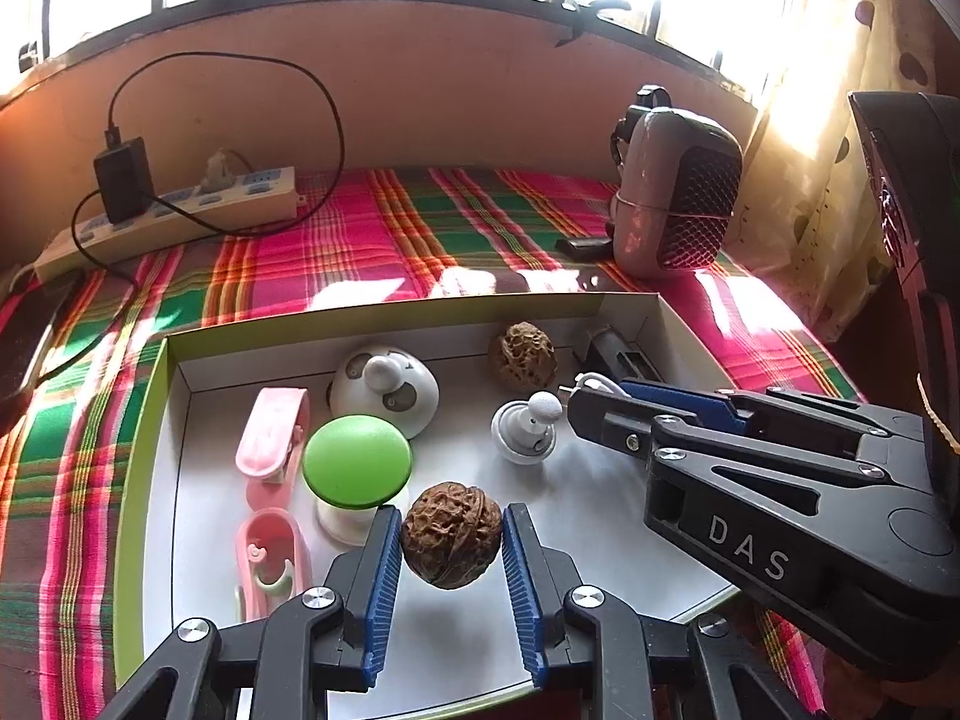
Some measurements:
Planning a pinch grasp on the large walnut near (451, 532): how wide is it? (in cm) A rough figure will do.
3 centimeters
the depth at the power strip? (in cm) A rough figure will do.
27 centimeters
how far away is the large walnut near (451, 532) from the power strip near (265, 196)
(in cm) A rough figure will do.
29 centimeters
